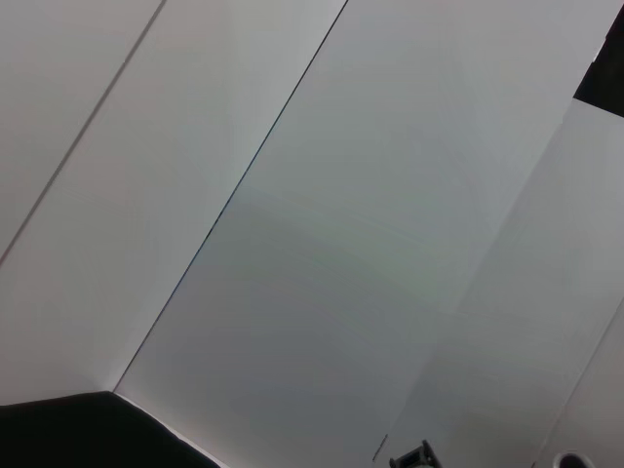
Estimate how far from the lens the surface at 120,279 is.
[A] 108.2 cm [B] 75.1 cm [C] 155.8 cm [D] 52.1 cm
[B]
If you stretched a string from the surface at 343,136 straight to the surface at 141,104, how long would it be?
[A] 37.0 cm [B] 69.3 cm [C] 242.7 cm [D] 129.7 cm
[A]
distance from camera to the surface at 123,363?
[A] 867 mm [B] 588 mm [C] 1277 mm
[A]
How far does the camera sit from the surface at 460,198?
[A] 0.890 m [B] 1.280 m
[A]
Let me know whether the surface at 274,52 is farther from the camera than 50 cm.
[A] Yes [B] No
[A]
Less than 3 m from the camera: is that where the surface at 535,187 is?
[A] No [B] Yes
[B]
